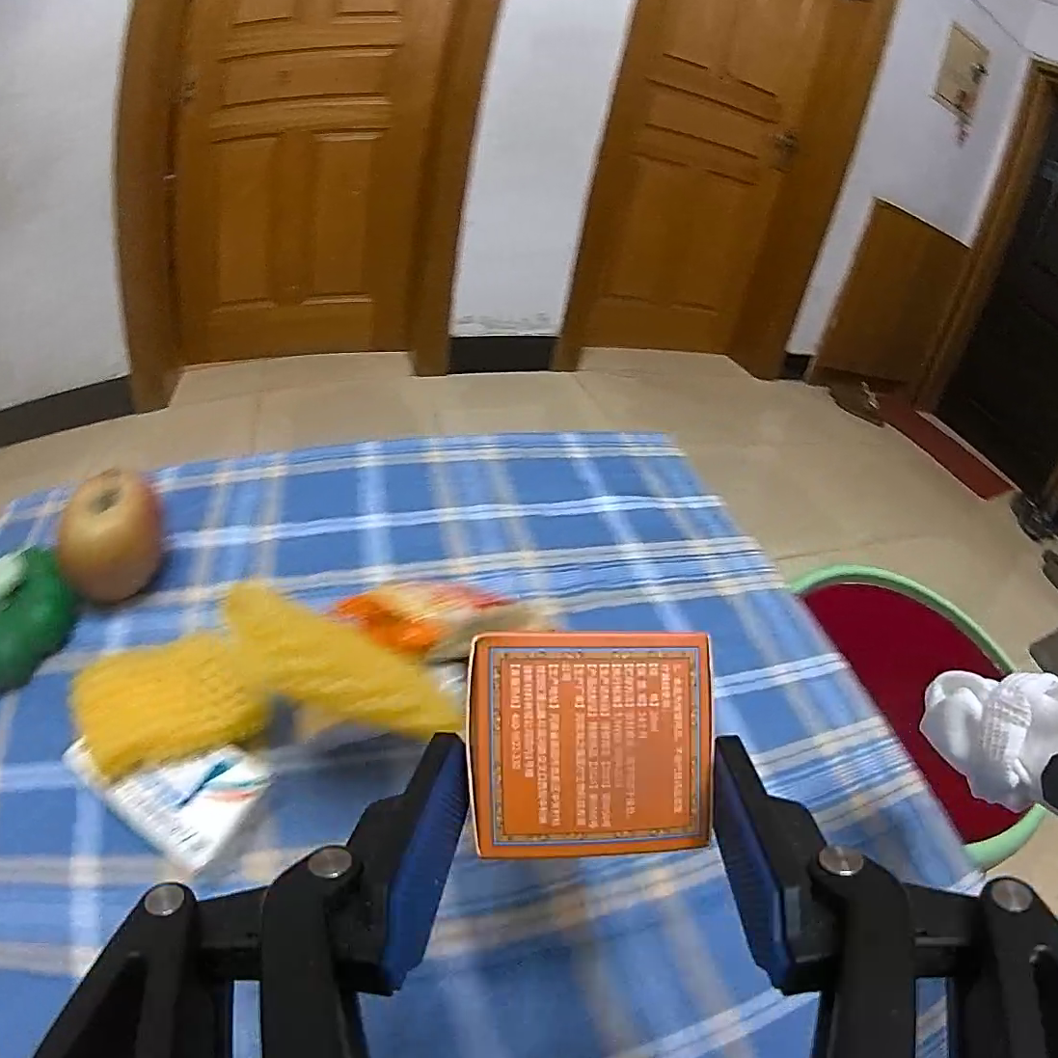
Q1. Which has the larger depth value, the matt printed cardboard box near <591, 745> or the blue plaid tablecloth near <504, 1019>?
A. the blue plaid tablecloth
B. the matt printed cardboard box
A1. A

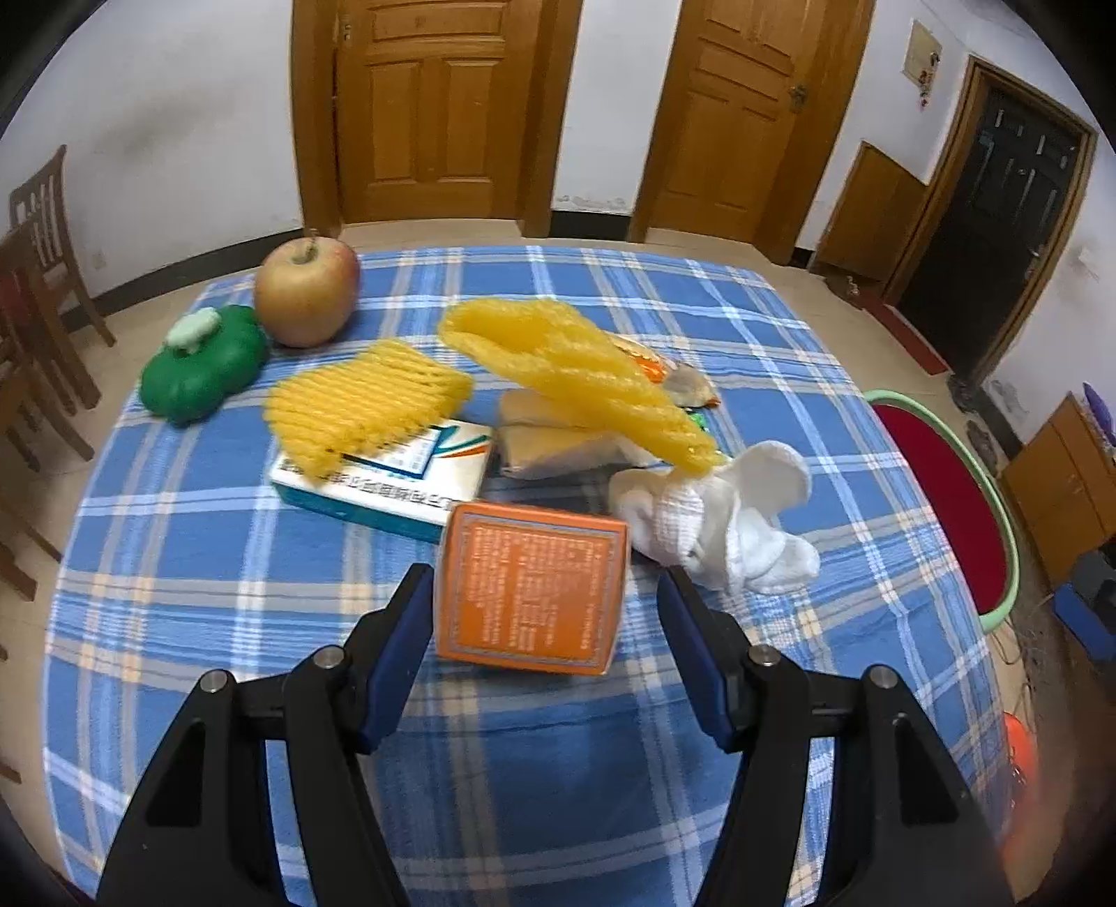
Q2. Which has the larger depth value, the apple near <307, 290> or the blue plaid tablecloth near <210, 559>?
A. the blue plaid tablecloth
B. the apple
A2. B

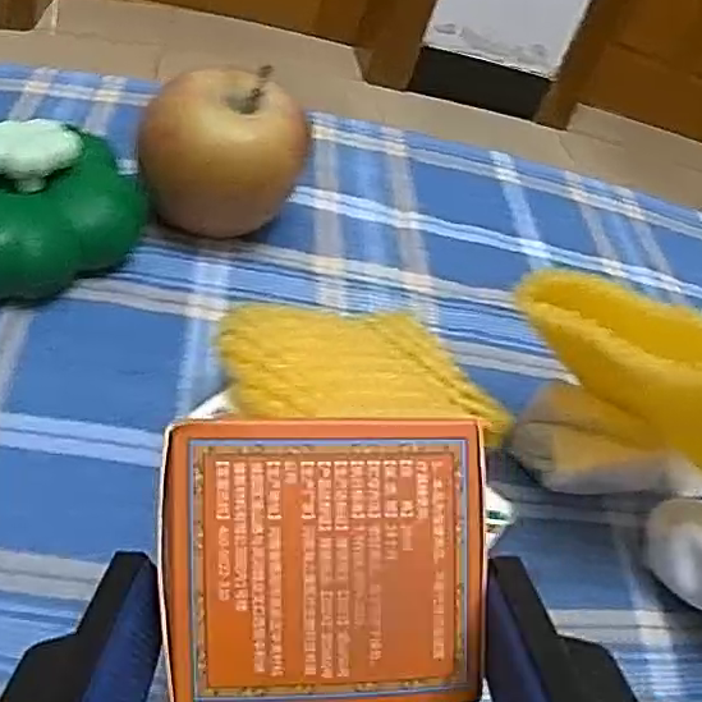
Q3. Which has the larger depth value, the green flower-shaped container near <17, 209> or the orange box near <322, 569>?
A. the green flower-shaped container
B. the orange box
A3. A

